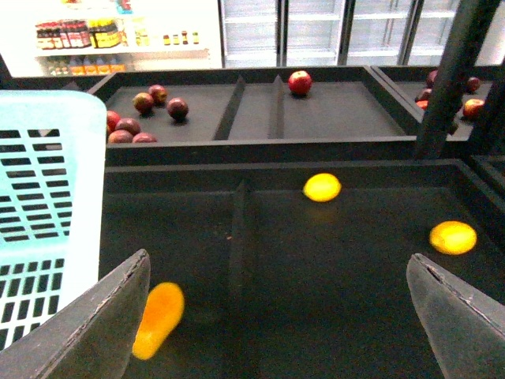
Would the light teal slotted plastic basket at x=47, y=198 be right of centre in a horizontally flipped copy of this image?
yes
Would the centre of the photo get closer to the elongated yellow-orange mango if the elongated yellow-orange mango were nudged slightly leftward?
no
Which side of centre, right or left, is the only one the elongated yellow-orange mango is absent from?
right
